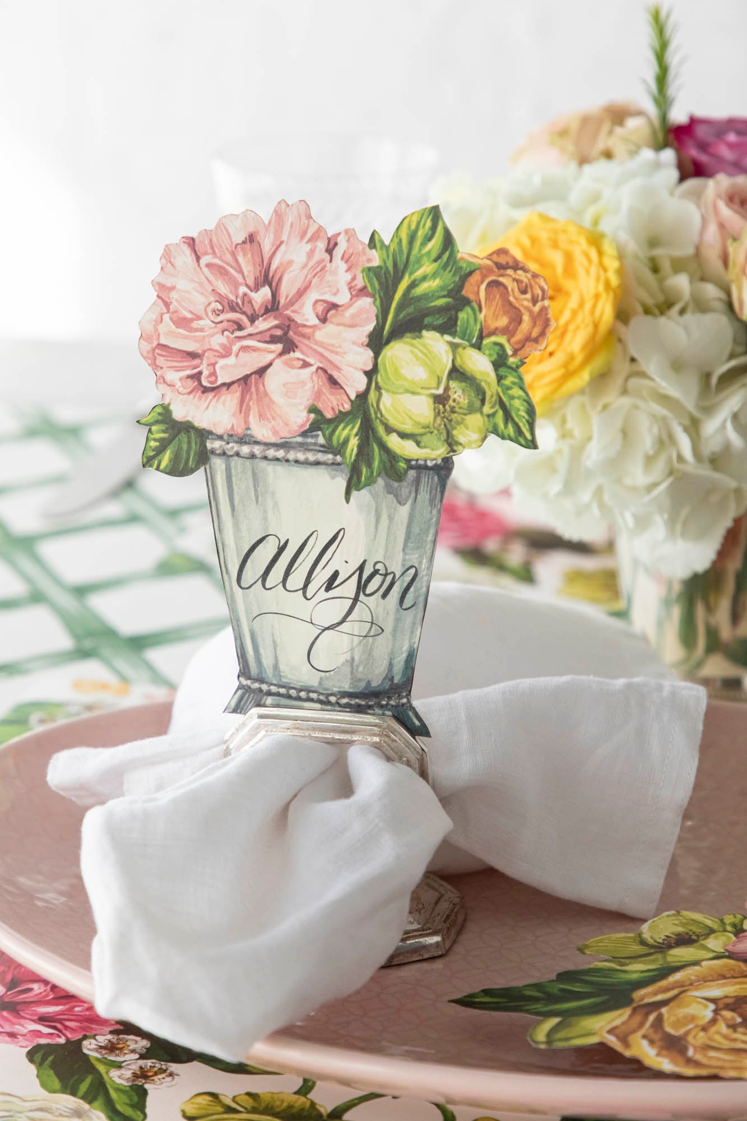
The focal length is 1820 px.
Prompt: How much distance separates the camera from the silver napkin ring in metres? Answer in a sentence.
Response: The silver napkin ring sits 0.339 metres from the camera.

Prompt: Given the clear drinking glass and the knotted napkin near (368, 826), return the one farther from the camera. Answer in a sentence.
Response: When the clear drinking glass and the knotted napkin near (368, 826) are compared by camera distance, the farther is the clear drinking glass.

Prompt: Taking depth into account, what's the distance between the clear drinking glass near (329, 177) and the knotted napkin near (368, 826) in metres? Answer in a sentence.
Response: As the crow flies, the clear drinking glass near (329, 177) to the knotted napkin near (368, 826) is 0.388 metres.

